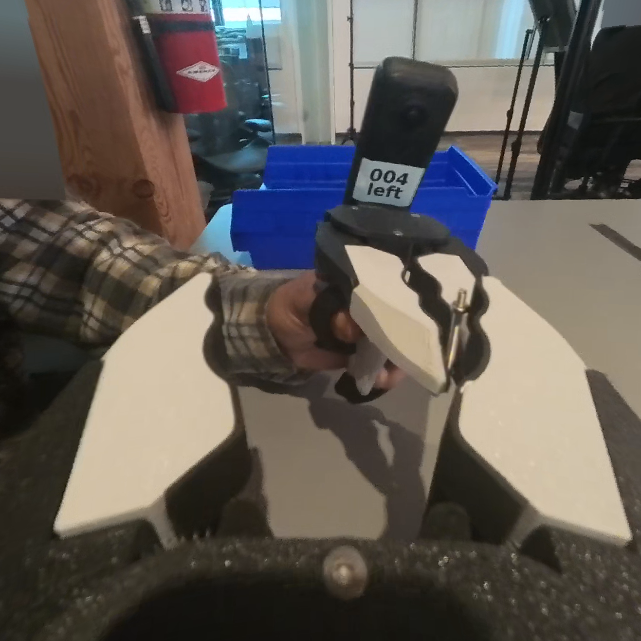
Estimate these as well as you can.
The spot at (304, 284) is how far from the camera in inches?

The depth is 9.7 inches.

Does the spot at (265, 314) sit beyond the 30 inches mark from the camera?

No

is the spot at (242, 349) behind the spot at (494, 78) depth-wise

No

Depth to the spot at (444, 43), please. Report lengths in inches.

Estimated at 165.0 inches.

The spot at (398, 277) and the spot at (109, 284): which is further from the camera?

The spot at (109, 284), by depth.

